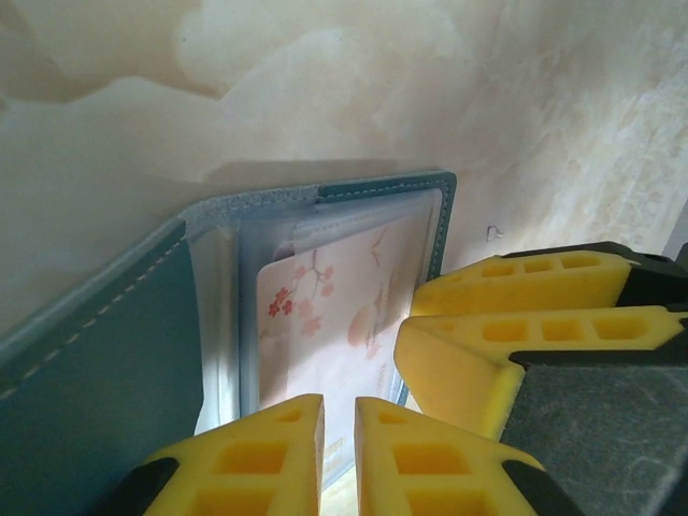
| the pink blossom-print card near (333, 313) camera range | 11.5 centimetres |
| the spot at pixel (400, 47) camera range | 10.7 centimetres |
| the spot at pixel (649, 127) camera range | 27.3 centimetres |
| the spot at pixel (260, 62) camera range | 8.5 centimetres |
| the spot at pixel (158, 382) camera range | 8.2 centimetres |
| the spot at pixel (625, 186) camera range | 28.9 centimetres |
